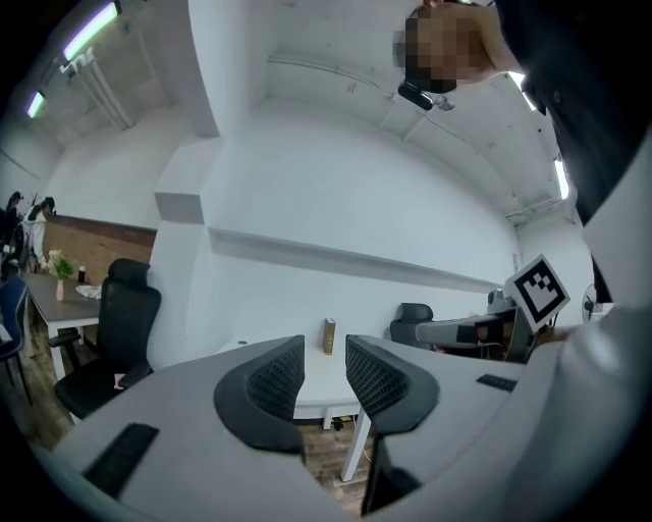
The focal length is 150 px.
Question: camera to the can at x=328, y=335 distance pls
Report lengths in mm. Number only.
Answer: 963

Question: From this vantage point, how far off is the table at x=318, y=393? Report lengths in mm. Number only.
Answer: 532

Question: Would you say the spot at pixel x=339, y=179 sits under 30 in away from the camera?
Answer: no

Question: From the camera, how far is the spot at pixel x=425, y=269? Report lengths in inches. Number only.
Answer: 51.8

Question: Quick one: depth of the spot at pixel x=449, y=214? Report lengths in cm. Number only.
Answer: 149.2

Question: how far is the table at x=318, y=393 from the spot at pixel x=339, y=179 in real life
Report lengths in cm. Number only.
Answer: 137.8

